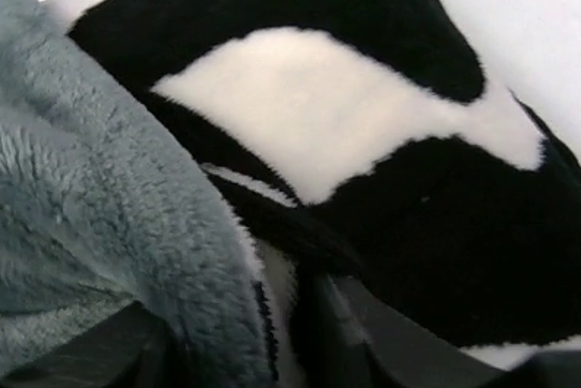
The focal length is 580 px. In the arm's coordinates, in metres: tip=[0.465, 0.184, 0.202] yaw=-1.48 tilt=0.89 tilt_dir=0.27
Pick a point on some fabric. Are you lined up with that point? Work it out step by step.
Fabric: pixel (43, 164)
Spot straight below the gripper: (314, 220)
Error right in the image ≈ -0.031 m
Error up in the image ≈ 0.022 m
Image right, in the arm's axes = (cos(yaw), sin(yaw)) = (cos(-1.48), sin(-1.48)) = (0.091, -0.996)
Image up, in the arm's axes = (-sin(yaw), cos(yaw)) = (0.996, 0.091)
Move = error right × image right + error up × image up = -0.031 × (0.091, -0.996) + 0.022 × (0.996, 0.091) = (0.019, 0.033) m
New position = tip + move = (0.465, 0.184) + (0.019, 0.033) = (0.484, 0.217) m
Distance to move = √(0.019² + 0.033²) = 0.038 m
Lined up (within 0.02 m)? 0.038 ≥ 0.02, so no
